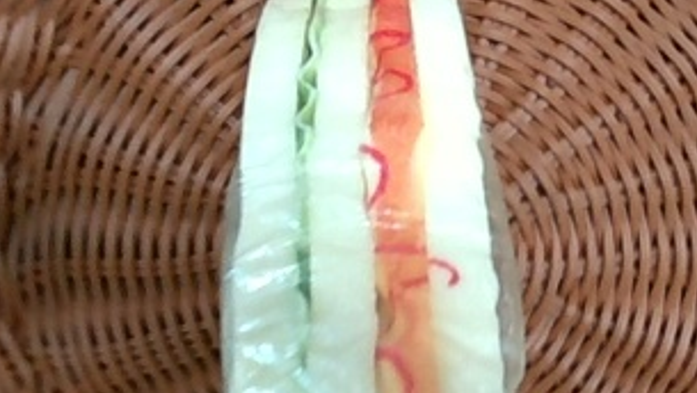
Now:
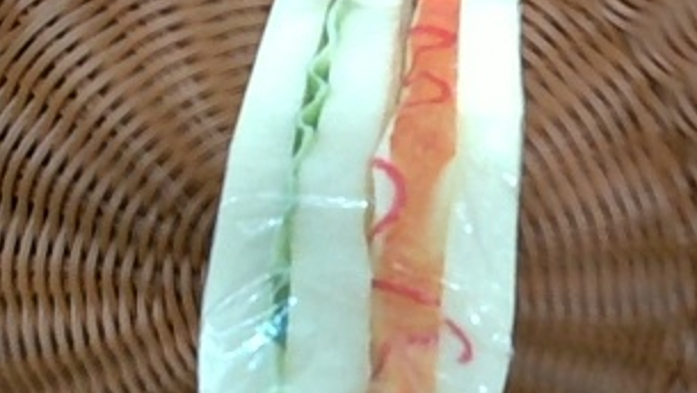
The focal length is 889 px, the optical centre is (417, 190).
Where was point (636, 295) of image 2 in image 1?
out of view
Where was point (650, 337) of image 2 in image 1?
out of view
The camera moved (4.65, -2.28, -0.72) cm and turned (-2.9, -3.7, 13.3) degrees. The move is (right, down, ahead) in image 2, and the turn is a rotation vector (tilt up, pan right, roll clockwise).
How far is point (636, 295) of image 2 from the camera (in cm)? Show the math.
In image 1: out of view, so can't triangulate
Depth by eye ≈ 25.4 cm
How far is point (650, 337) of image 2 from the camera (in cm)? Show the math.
In image 1: out of view, so can't triangulate
Depth by eye ≈ 25.5 cm
